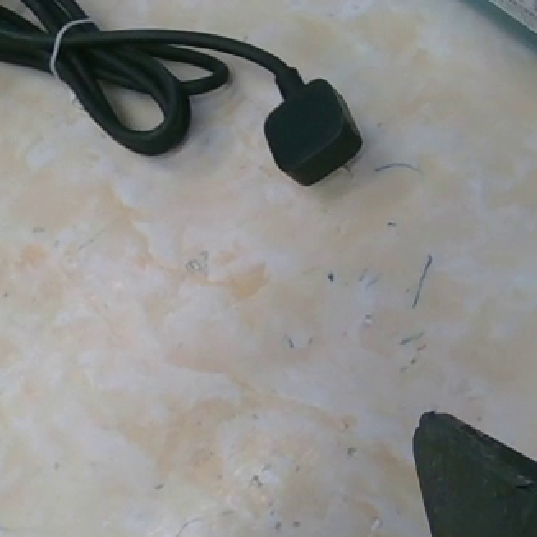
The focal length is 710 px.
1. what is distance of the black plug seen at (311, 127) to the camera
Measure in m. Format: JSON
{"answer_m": 0.293}
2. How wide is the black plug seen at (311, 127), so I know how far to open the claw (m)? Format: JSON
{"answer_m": 0.037}
